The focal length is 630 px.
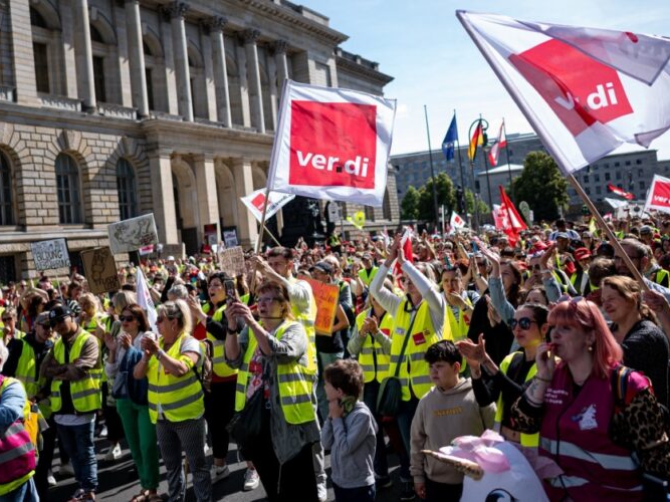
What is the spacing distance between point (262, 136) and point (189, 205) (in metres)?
7.50

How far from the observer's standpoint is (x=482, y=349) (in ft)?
11.0

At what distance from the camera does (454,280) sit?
6258 mm

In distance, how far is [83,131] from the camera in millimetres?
32379

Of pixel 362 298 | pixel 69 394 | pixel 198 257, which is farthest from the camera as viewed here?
pixel 198 257

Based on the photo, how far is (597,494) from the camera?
2758mm

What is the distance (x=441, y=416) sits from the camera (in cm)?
408

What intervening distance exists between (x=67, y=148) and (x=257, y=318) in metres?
28.3

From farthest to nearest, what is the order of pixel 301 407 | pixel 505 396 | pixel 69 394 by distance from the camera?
pixel 69 394 > pixel 301 407 > pixel 505 396

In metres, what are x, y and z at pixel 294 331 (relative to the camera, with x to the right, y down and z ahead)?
(-0.31, 0.63, 4.90)

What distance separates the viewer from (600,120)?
13.9ft

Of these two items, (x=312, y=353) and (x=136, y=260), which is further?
(x=136, y=260)

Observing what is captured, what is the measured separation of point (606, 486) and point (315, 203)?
3003cm

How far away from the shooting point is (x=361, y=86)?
205 feet

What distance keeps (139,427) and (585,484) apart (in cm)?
470

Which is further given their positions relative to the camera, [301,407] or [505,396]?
[301,407]

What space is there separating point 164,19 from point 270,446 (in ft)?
128

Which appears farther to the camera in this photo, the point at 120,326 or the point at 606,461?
the point at 120,326

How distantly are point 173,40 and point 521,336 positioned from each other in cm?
3944

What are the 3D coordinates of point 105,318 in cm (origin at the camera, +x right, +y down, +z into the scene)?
(-312, 92, 858)

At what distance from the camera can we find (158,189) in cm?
3558

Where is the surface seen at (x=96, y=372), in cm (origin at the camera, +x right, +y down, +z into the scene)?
(-250, 128, 663)

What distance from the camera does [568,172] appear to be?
378cm
